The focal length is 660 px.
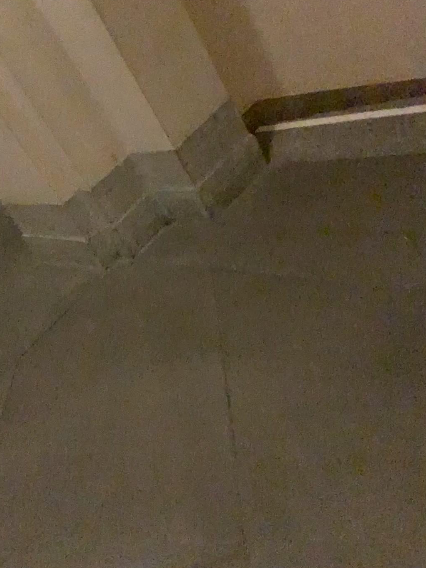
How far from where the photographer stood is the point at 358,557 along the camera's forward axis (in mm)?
1267

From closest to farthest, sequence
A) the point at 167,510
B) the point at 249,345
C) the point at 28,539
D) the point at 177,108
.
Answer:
the point at 167,510, the point at 28,539, the point at 249,345, the point at 177,108

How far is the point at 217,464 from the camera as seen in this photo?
5.31 feet

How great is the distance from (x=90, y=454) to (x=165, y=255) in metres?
0.96

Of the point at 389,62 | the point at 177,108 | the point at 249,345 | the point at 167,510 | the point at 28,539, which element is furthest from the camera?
the point at 389,62

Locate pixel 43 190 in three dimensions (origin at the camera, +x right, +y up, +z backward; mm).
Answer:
(-684, 380, -2631)

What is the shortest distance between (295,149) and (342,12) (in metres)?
1.28

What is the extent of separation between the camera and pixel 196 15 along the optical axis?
292 centimetres

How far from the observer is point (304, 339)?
71.9 inches

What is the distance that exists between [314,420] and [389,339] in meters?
0.29

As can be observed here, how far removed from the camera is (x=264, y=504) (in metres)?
1.46

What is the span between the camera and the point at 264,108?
3.20m

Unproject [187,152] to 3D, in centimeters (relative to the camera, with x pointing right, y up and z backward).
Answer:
(-10, 51, -255)

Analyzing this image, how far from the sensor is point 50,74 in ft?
7.99

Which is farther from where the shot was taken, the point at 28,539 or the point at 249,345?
the point at 249,345

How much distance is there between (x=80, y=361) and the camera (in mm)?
2284

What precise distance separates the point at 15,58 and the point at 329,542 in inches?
75.5

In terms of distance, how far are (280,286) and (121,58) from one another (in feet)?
3.29

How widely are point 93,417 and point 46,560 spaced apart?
1.51 feet

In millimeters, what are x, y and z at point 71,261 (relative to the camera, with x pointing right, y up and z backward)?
(-650, 103, -3010)

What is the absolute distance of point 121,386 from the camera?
2051mm

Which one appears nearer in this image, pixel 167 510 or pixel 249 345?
pixel 167 510
